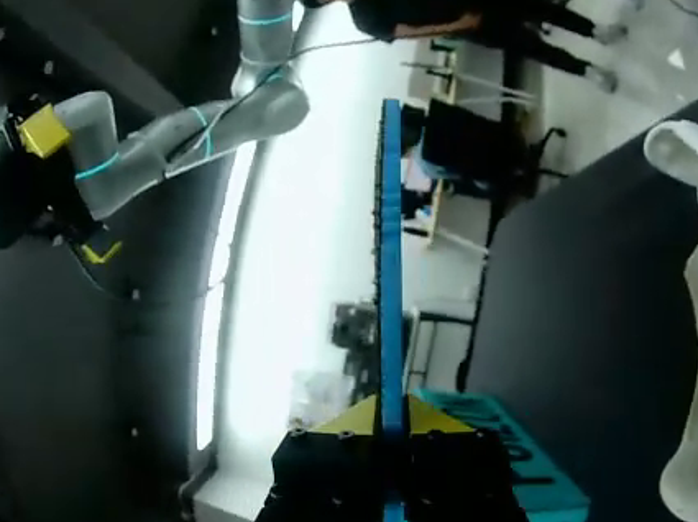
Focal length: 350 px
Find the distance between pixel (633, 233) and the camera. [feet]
0.9 ft, roughly.
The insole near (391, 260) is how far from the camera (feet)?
It's roughly 0.4 ft from the lens.
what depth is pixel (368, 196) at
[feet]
10.5 ft from the camera.
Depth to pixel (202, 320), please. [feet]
9.1 ft from the camera.
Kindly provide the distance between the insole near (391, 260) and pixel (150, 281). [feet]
~11.6 ft
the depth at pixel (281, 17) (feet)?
Somewhere near 1.5 ft.
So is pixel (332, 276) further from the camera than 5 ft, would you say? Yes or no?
Yes
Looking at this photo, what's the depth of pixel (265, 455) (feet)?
It's roughly 10.7 ft from the lens.
